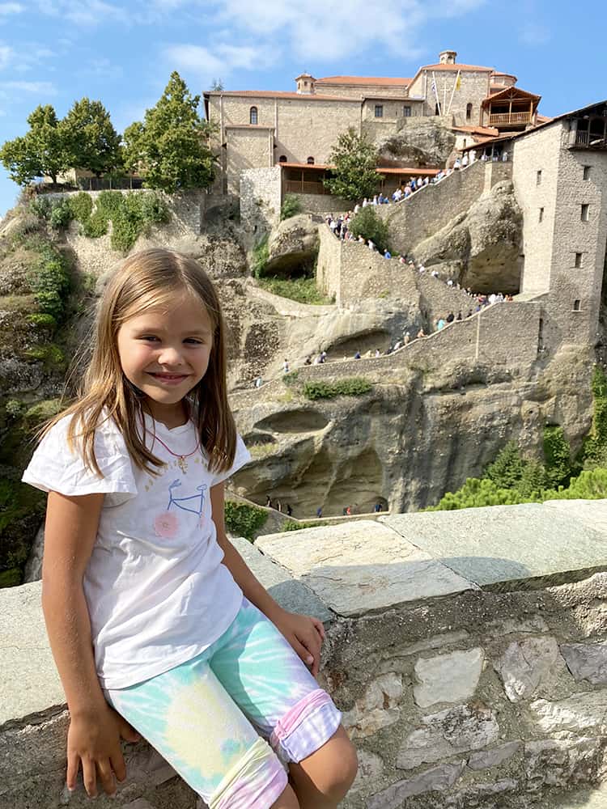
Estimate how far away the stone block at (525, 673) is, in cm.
221.9
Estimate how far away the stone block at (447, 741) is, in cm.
207.4
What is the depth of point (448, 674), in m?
2.088
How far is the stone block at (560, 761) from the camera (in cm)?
222.5
